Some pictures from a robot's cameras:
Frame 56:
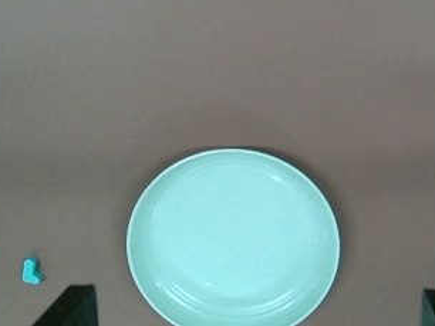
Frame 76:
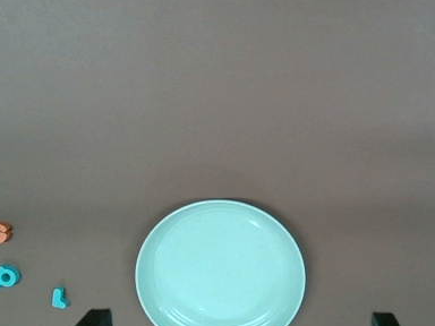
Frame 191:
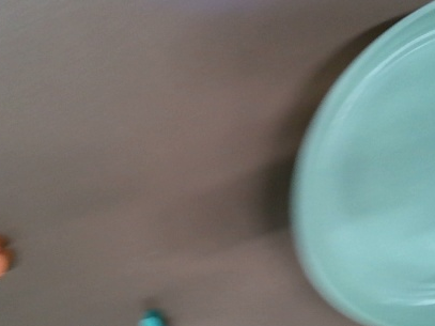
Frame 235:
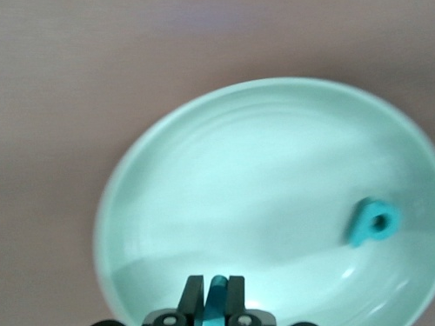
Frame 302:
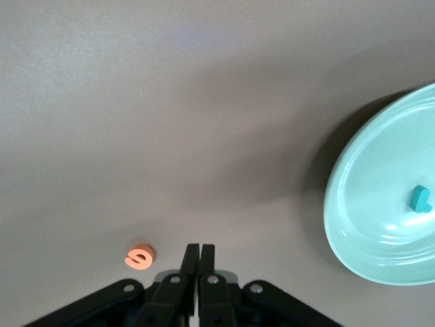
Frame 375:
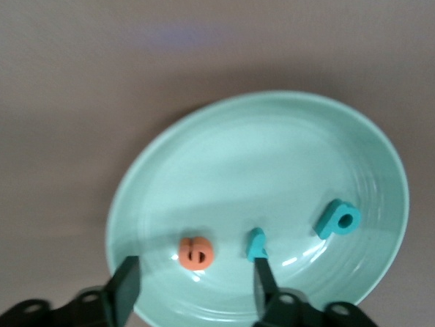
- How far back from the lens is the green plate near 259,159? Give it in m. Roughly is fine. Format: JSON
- {"result_m": 0.19}
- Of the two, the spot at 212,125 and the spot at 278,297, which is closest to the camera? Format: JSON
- {"result": "spot at 278,297"}
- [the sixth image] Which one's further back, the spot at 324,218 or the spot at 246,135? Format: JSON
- {"result": "spot at 324,218"}
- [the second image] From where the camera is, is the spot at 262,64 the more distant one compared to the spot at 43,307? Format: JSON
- {"result": false}
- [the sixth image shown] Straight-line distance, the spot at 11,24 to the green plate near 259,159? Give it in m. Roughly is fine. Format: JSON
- {"result_m": 0.16}
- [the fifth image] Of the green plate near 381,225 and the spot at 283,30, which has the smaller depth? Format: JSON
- {"result": "spot at 283,30"}
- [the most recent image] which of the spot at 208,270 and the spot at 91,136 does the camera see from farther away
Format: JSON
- {"result": "spot at 208,270"}
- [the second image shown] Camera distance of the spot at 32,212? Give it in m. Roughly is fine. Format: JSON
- {"result_m": 0.55}
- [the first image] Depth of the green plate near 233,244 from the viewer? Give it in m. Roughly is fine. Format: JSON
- {"result_m": 0.55}
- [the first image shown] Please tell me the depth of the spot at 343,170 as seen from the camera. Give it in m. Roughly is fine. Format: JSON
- {"result_m": 0.51}
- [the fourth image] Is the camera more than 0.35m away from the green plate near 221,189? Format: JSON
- {"result": false}
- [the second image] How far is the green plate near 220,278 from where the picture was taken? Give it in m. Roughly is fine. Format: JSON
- {"result_m": 0.54}
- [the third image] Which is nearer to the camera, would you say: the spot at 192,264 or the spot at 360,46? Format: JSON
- {"result": "spot at 360,46"}
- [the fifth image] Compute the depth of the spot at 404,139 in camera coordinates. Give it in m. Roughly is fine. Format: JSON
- {"result_m": 0.23}
